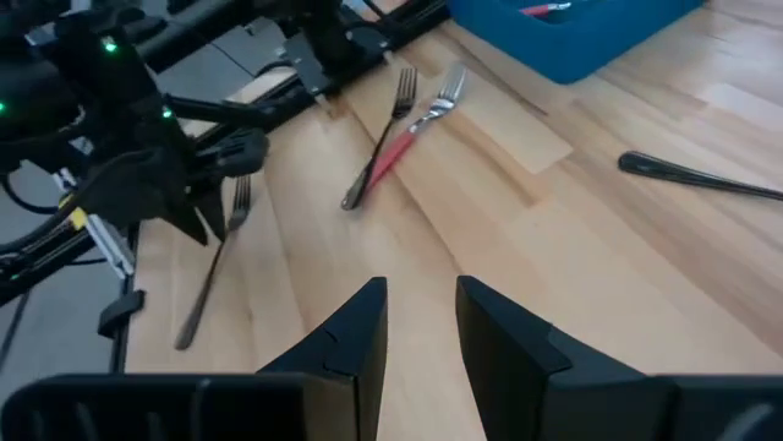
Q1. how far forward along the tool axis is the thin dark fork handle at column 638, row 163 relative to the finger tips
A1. 19.7 cm

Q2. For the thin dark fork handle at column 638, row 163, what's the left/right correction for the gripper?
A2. 17.7 cm right

